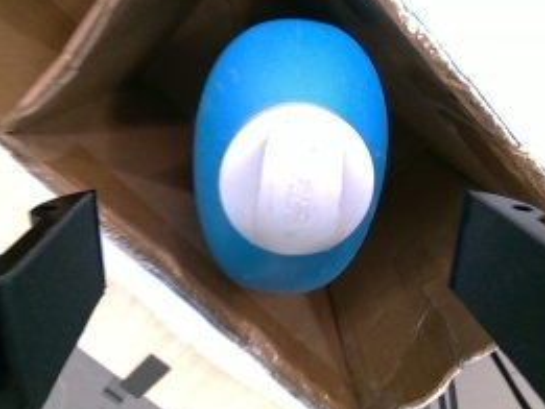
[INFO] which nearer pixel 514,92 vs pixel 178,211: Pixel 178,211.
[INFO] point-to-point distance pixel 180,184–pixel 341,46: 91 mm.
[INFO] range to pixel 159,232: 149 mm.
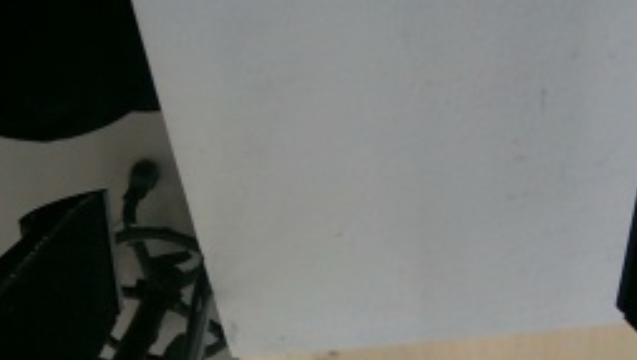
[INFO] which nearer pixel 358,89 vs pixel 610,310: Pixel 358,89.
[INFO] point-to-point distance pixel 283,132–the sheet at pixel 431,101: 95 mm.
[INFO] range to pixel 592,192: 361 mm.
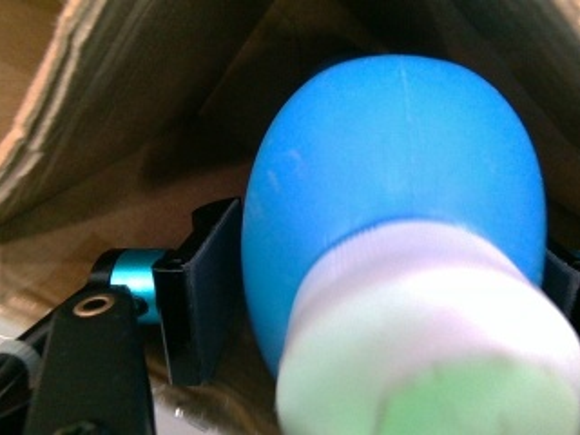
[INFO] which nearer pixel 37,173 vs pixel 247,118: Pixel 37,173.
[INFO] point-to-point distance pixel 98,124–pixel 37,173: 18 mm.
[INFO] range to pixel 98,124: 88 mm.
